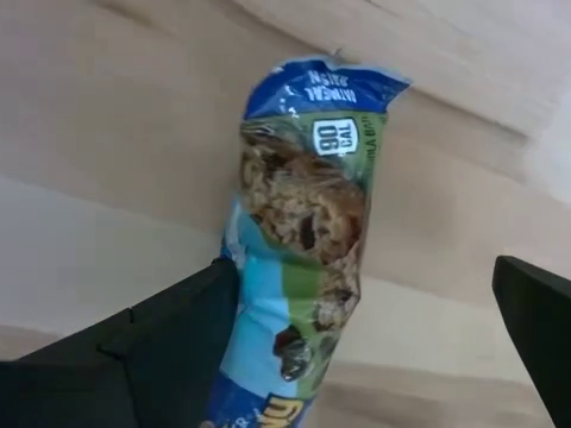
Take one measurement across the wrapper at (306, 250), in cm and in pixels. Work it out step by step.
Actual span ≈ 3.3 cm
Edge pixels: (225, 233), (359, 262)
Span in pixels = √((359 − 225)² + (262 − 233)²) = 137 px
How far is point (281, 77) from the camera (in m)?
0.08
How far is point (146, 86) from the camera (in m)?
0.09
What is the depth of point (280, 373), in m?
0.09
